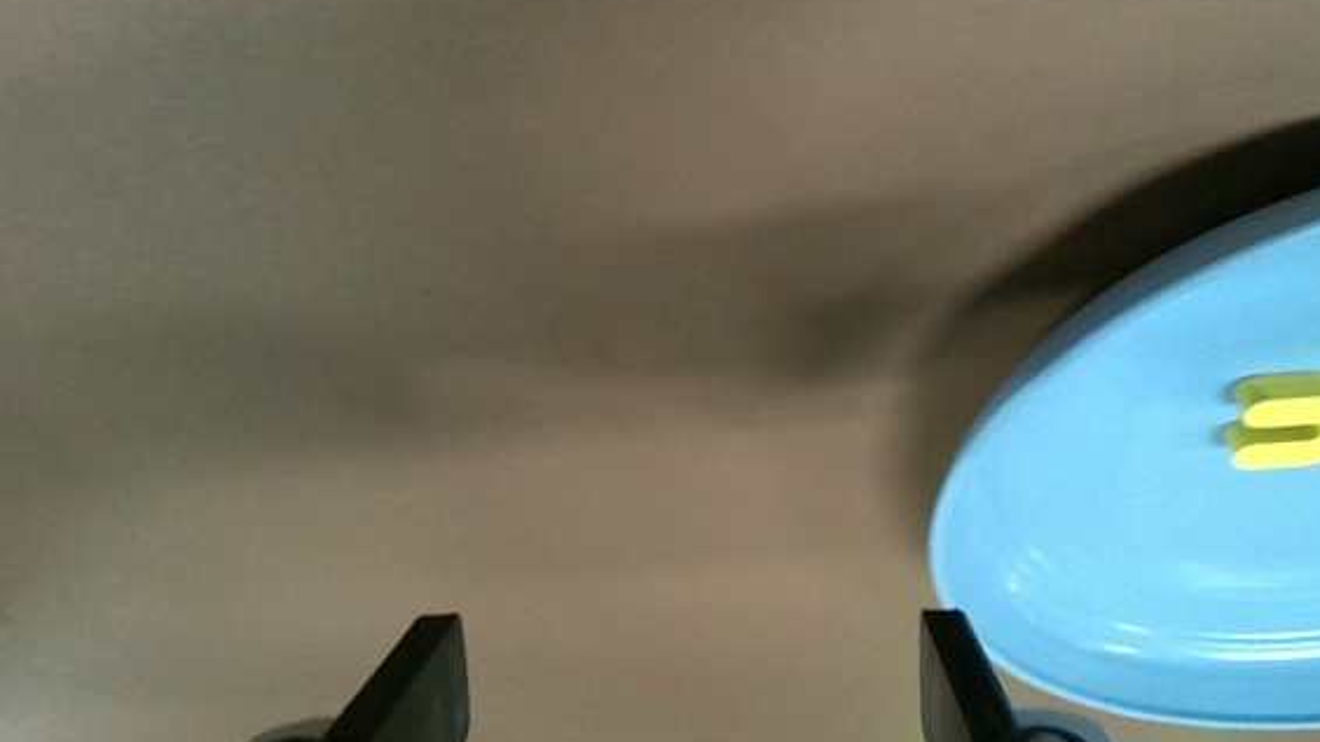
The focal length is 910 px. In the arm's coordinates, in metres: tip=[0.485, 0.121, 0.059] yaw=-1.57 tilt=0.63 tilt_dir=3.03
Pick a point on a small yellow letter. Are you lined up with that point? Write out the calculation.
Small yellow letter: at (1302, 417)
Spot straight below the gripper: (726, 380)
Error right in the image ≈ 0.124 m
Error up in the image ≈ 0.008 m (measured parallel to the ground, though from here the point appears below the landing spot)
Image right, in the arm's axes = (cos(yaw), sin(yaw)) = (cos(-1.57), sin(-1.57)) = (0.001, -1.000)
Image up, in the arm's axes = (-sin(yaw), cos(yaw)) = (1.000, 0.001)
Move = error right × image right + error up × image up = 0.124 × (0.001, -1.000) + 0.008 × (1.000, 0.001) = (0.008, -0.124) m
Target = tip + move = (0.485, 0.121) + (0.008, -0.124) = (0.493, -0.003) m
Distance to move = √(0.008² + (-0.124)²) = 0.124 m
Lined up (within 0.02 m)? 0.124 ≥ 0.02, so no
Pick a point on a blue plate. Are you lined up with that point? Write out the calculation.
Blue plate: at (1220, 511)
Spot straight below the gripper: (726, 380)
Error right in the image ≈ 0.124 m
Error up in the image ≈ -0.036 m
Image right, in the arm's axes = (cos(yaw), sin(yaw)) = (cos(-1.57), sin(-1.57)) = (0.001, -1.000)
Image up, in the arm's axes = (-sin(yaw), cos(yaw)) = (1.000, 0.001)
Move = error right × image right + error up × image up = 0.124 × (0.001, -1.000) + (-0.036) × (1.000, 0.001) = (-0.036, -0.124) m
Target = tip + move = (0.485, 0.121) + (-0.036, -0.124) = (0.449, -0.003) m
Distance to move = √((-0.036)² + (-0.124)²) = 0.129 m
Lined up (within 0.02 m)? 0.129 ≥ 0.02, so no
